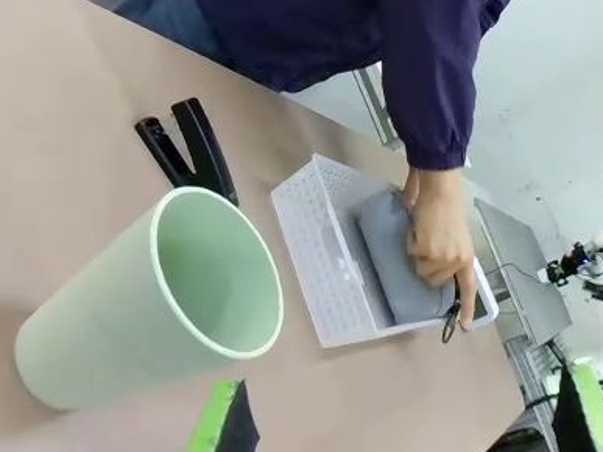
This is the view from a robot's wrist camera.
The depth of the basket seen at (329, 247) is 0.606 metres.
Seen from the camera, of the cup seen at (158, 300) and the spot at (413, 287) the further one is the spot at (413, 287).
From the lens, the spot at (306, 218) is about 0.628 metres away.
From the camera's viewpoint, the closer of the spot at (541, 10) and the spot at (276, 247) is the spot at (276, 247).
Along the camera's viewing axis, the spot at (187, 162) is 0.554 metres out.
Seen from the camera, of the spot at (592, 89) and the spot at (270, 271) the further one is the spot at (592, 89).
